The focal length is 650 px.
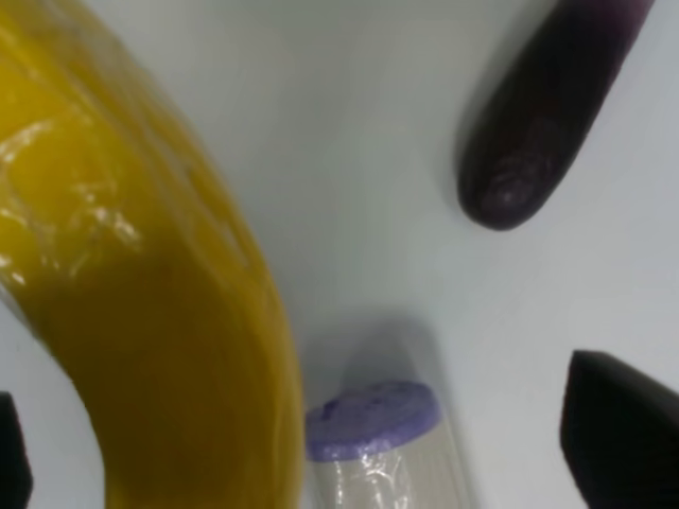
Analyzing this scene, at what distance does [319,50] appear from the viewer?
29.5cm

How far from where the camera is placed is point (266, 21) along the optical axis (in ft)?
0.963

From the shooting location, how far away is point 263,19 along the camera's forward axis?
293 millimetres

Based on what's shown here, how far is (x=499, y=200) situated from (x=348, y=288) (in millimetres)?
80

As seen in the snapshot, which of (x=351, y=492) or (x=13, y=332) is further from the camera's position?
(x=13, y=332)

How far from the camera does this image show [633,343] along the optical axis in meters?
0.310

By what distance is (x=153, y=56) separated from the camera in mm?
296

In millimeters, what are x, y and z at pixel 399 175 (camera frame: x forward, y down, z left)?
(302, -43, -25)

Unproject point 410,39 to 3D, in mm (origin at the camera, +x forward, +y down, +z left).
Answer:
(294, -103, -29)

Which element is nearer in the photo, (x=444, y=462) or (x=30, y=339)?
(x=444, y=462)

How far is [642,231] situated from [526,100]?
8.5cm

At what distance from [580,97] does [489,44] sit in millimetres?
48

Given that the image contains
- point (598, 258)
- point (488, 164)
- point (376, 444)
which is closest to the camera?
point (376, 444)

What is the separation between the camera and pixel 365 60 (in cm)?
29.5

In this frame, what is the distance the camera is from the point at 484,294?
0.308 metres

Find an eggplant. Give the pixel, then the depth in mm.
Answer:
(541, 118), 275 mm

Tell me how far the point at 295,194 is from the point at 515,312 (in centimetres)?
11.8

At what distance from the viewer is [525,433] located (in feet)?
1.039
